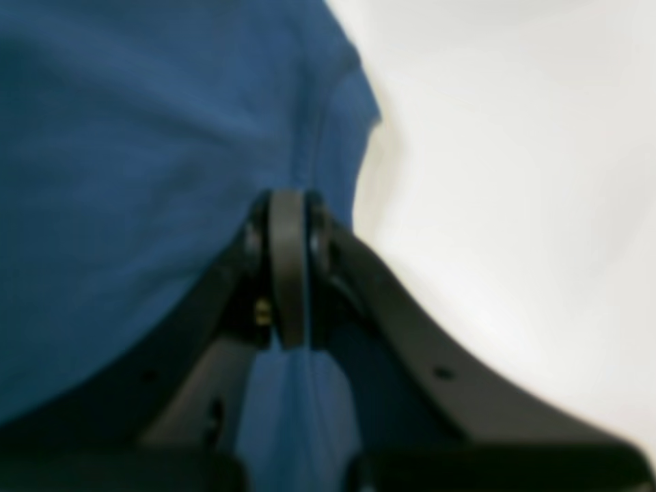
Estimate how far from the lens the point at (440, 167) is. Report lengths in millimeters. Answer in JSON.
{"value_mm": 162}

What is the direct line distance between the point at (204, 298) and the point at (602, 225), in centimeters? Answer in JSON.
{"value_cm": 17.4}

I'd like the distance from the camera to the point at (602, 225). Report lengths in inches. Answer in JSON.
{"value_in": 6.7}

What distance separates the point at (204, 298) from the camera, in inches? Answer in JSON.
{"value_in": 3.0}

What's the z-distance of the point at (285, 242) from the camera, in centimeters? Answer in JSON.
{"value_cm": 9.3}

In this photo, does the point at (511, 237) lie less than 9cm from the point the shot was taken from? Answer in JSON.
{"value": false}

